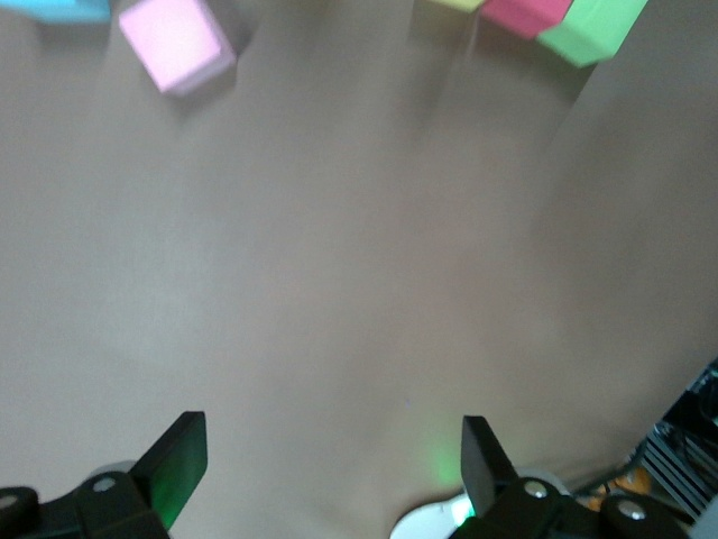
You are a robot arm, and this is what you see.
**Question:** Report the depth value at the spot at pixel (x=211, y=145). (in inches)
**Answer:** The depth is 17.4 inches.

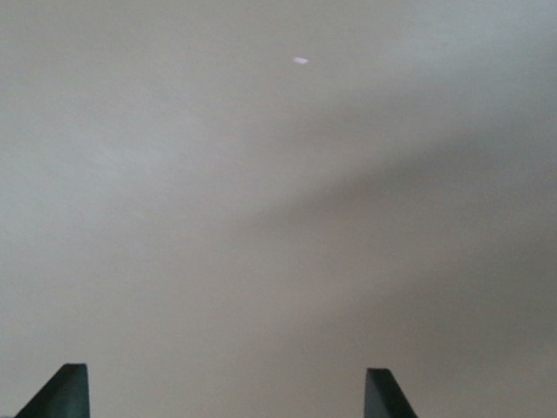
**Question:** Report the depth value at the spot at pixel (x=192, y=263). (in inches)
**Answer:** The depth is 20.2 inches.

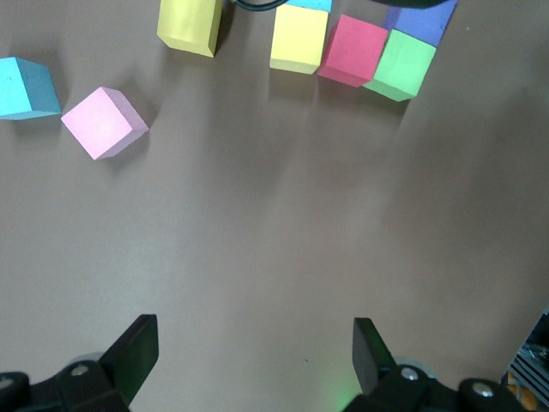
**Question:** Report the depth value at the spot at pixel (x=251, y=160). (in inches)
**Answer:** The depth is 18.7 inches.

